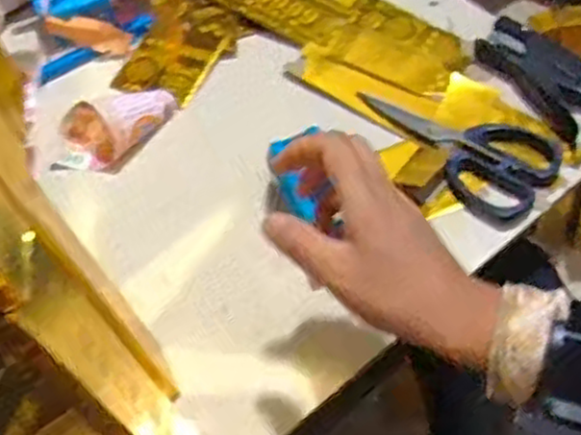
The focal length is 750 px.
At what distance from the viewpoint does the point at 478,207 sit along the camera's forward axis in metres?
0.586

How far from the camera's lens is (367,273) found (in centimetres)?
40.8

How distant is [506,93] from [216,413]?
36.0 centimetres

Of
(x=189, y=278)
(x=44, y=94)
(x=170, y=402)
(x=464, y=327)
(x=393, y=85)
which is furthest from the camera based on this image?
(x=44, y=94)

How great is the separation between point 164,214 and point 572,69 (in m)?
0.375

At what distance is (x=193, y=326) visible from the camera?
571 mm

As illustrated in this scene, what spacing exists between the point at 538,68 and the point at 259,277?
302mm

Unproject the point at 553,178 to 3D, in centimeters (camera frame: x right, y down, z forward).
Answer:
(21.8, -3.2, 59.2)

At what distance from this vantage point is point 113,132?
0.656 m

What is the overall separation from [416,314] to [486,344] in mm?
40

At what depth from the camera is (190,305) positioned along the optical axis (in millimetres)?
582

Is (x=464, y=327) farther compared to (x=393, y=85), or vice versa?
(x=393, y=85)

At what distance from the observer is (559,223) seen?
42.14 inches

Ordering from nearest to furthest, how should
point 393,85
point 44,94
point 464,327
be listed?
point 464,327 < point 393,85 < point 44,94

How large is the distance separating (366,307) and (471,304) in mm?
57

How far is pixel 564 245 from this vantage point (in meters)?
1.091

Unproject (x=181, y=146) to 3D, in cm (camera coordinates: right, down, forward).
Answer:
(-9.2, -6.3, 69.0)

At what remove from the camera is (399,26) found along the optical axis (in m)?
0.701

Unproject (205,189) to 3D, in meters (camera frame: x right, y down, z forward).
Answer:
(-0.068, -0.024, 0.658)

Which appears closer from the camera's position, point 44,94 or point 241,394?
point 241,394

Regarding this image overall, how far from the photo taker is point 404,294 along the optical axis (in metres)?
0.401

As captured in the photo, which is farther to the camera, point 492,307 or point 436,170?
point 436,170

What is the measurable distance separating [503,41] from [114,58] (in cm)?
36.9
